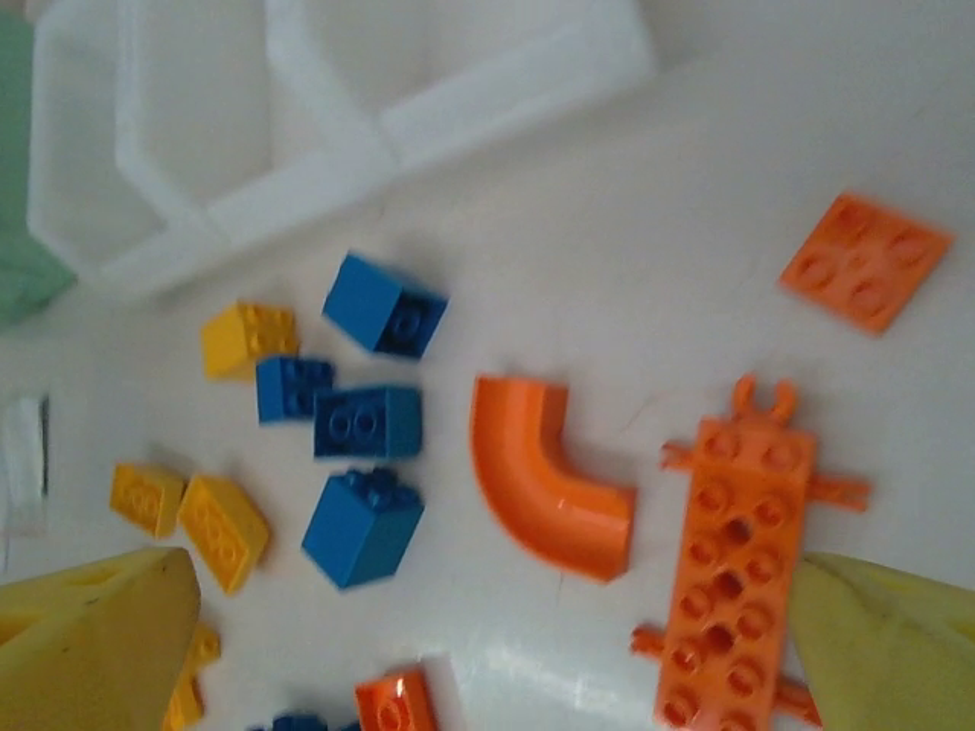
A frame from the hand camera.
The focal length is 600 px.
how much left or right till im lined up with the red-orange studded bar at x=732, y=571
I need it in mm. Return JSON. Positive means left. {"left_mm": -72}
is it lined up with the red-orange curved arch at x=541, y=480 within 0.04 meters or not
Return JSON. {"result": false}
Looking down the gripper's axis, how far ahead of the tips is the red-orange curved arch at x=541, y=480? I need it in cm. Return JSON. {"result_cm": 10.8}
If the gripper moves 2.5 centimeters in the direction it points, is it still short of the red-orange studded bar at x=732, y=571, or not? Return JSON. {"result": true}
